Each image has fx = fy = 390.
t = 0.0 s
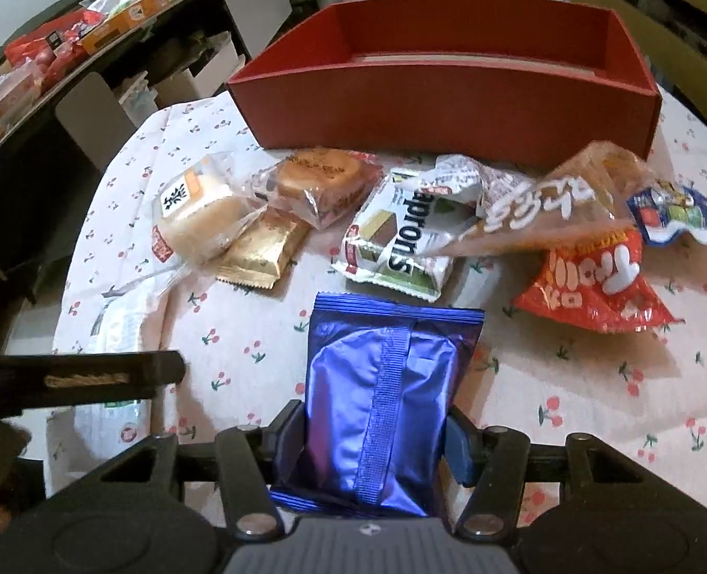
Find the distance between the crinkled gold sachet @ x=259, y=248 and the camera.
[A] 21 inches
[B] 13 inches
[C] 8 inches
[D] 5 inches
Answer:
C
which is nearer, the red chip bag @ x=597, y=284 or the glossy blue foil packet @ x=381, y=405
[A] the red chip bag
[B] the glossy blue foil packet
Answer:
B
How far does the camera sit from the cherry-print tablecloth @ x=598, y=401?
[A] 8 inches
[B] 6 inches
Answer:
B
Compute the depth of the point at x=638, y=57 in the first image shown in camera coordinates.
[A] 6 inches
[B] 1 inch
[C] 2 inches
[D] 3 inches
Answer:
A
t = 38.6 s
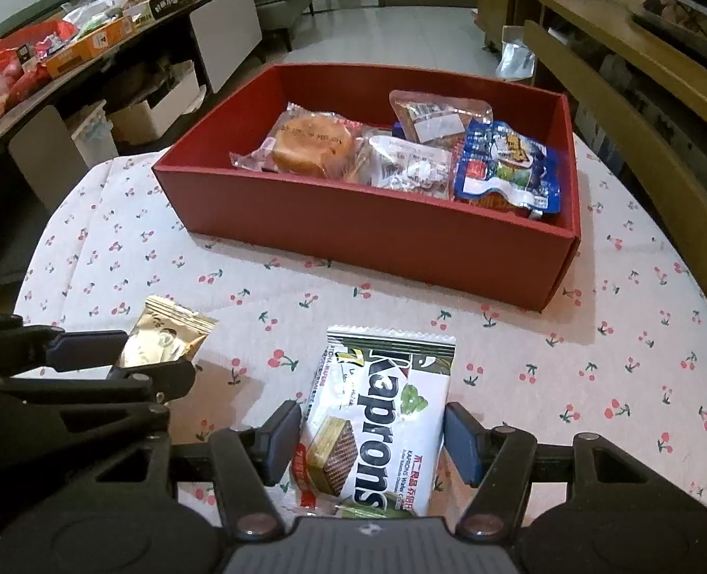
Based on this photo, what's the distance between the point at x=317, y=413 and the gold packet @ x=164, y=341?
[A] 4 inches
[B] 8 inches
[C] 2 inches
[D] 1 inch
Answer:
A
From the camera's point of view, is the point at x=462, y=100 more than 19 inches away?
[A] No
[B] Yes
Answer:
A
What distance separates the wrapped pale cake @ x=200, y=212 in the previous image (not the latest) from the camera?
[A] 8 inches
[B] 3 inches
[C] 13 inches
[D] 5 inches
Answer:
A
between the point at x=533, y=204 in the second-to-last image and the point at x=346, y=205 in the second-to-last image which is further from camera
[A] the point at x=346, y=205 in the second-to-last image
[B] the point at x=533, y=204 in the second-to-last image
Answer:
A
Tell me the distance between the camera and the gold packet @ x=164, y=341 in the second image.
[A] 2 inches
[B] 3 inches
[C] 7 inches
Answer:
C
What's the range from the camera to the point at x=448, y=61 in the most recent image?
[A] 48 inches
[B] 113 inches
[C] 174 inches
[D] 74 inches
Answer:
A
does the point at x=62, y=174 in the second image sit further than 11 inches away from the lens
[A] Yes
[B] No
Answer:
A
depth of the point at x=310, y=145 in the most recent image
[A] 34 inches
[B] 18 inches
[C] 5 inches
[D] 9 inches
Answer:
D
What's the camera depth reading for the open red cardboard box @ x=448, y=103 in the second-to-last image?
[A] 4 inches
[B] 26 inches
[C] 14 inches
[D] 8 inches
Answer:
D
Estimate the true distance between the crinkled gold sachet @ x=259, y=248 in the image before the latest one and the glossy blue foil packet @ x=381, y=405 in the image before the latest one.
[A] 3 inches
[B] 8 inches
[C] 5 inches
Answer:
C
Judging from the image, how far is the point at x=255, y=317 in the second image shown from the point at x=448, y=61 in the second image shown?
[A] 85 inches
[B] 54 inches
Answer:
B
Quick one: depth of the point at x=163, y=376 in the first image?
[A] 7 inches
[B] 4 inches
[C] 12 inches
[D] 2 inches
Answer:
A
